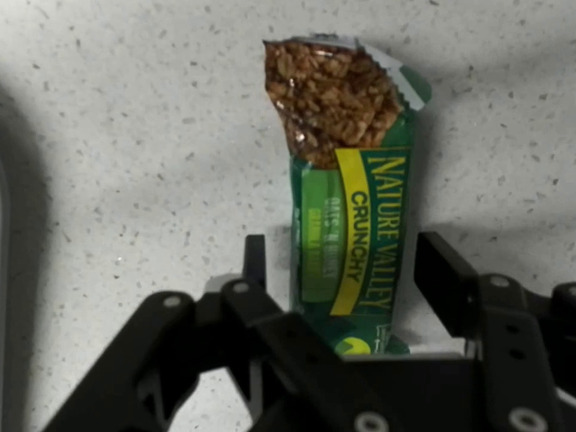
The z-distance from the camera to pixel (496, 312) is 10.7 centimetres.
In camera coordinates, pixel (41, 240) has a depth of 18.0 centimetres.
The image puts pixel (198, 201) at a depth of 17.3 centimetres.
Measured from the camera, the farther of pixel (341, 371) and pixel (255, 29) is pixel (255, 29).
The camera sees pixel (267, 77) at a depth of 14.2 centimetres.
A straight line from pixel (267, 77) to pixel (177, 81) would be 3.5 centimetres long.
